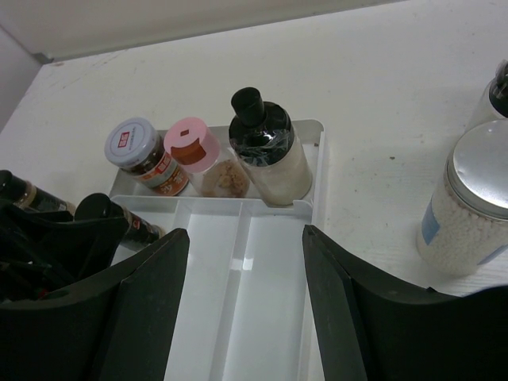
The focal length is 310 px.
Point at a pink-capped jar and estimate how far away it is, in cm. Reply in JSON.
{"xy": [216, 174], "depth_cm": 32.9}
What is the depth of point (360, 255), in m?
0.310
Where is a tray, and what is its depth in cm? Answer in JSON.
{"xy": [244, 327], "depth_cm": 31.1}
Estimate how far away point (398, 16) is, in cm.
43.9
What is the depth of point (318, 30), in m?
0.474
